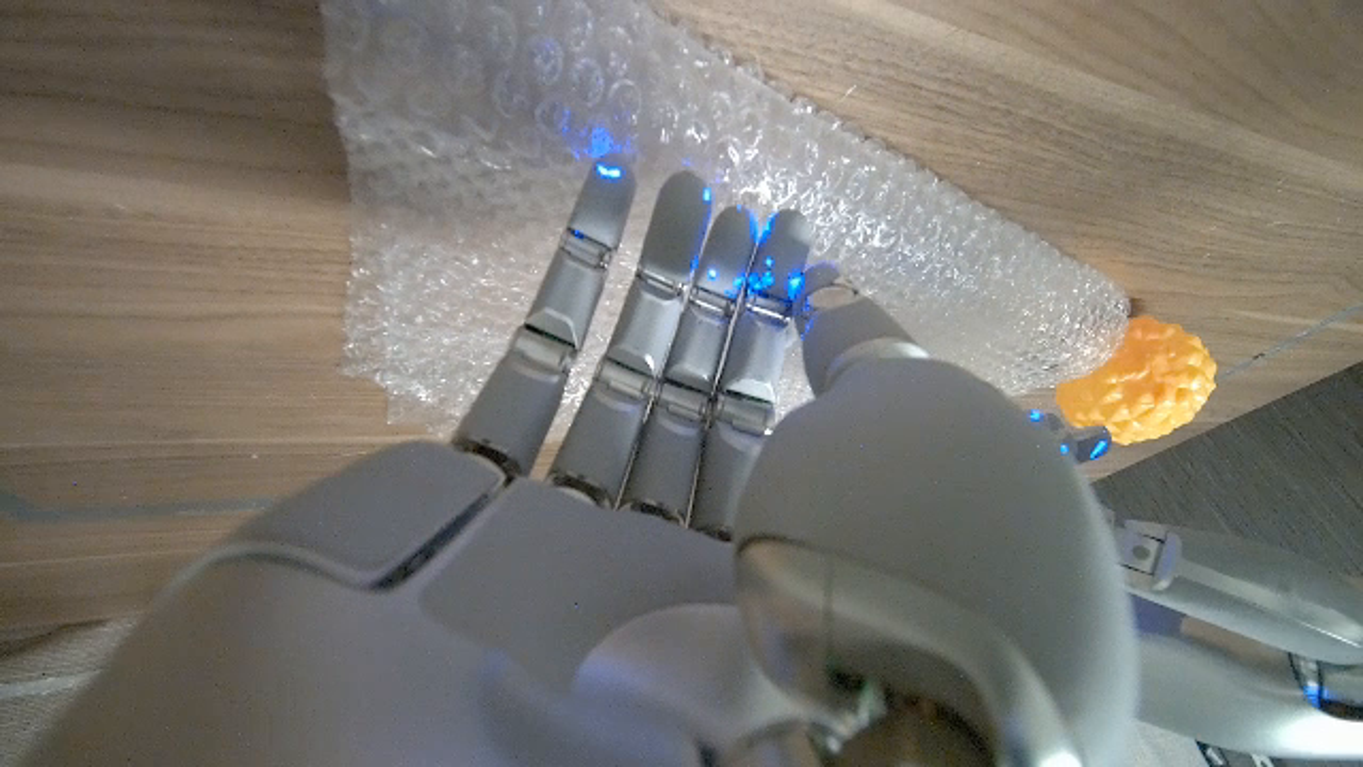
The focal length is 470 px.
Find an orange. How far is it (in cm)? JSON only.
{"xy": [1138, 382], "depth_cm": 33.3}
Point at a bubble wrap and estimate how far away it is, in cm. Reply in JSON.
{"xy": [461, 235], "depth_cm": 20.0}
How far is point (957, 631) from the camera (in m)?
0.041
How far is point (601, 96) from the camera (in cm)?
16.6
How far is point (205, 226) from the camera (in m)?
0.178
